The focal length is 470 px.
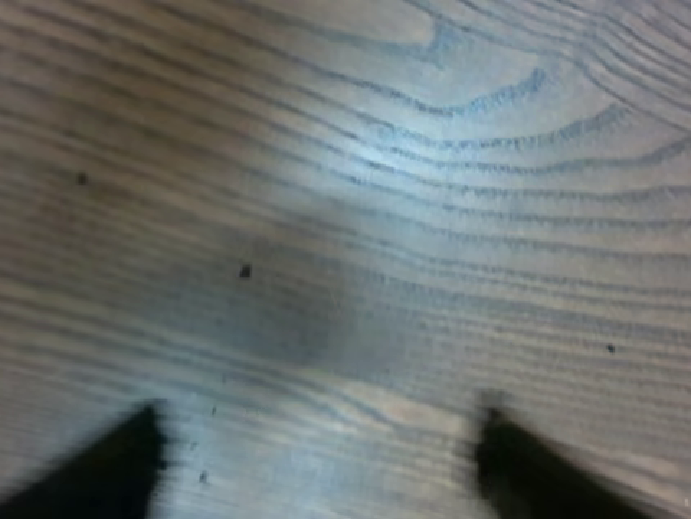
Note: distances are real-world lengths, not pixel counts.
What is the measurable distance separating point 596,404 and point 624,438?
0.023 meters

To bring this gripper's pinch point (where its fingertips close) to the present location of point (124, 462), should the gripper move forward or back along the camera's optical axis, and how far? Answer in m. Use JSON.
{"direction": "back", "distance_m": 0.023}

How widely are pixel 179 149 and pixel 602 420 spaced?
19.2 cm

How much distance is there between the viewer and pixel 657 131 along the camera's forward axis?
0.166 meters

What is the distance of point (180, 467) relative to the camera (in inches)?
6.77

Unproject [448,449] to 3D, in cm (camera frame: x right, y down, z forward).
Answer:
(4.1, 7.5, 18.6)

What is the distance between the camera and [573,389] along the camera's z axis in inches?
7.35

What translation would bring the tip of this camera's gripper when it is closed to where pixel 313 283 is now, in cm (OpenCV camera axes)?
(-0.7, -2.6, 6.7)

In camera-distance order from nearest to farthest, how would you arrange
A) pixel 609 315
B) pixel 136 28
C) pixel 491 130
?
pixel 136 28 → pixel 491 130 → pixel 609 315

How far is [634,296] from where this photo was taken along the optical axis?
0.180 metres

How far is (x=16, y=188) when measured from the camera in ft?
0.467

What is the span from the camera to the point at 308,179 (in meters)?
0.154

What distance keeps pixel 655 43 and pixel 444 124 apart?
7.6 centimetres

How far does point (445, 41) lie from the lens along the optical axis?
0.490 ft

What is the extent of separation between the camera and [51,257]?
0.487 feet

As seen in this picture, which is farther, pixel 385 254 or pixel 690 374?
pixel 690 374

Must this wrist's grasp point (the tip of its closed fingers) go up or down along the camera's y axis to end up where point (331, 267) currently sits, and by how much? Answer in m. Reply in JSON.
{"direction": "up", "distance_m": 0.031}

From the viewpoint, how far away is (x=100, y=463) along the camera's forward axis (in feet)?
0.222

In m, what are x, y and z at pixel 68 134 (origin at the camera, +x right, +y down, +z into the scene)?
(-0.086, -0.039, 0.141)

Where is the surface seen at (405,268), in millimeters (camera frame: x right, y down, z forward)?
(21, 3, 165)

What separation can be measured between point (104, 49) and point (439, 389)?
0.161 metres

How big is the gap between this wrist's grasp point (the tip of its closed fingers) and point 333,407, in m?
0.082

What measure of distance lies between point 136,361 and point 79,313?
0.081ft

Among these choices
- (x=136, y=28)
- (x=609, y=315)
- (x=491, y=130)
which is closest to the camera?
(x=136, y=28)

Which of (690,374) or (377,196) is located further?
(690,374)
